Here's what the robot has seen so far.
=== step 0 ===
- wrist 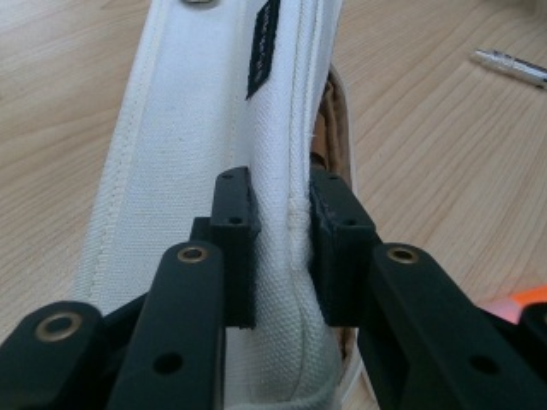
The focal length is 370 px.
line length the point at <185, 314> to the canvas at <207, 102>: 5.7 in
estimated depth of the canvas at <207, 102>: 7.3 in
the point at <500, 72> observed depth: 11.0 in
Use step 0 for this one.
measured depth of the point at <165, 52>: 7.9 in
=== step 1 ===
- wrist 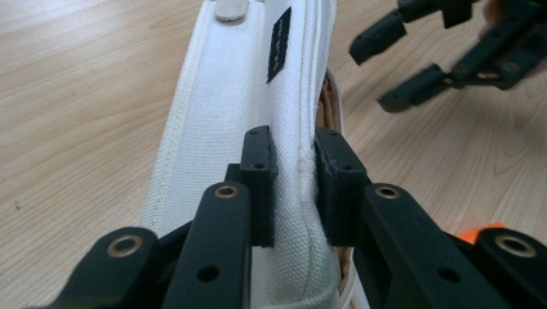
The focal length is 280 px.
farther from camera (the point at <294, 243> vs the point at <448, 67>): the point at <448, 67>
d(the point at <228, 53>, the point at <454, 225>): 8.1 in
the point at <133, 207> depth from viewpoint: 6.3 in
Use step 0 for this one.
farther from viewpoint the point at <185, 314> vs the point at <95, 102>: the point at <95, 102>
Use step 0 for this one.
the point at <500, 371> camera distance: 2.0 in
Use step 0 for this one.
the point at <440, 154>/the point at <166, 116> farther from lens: the point at <440, 154>
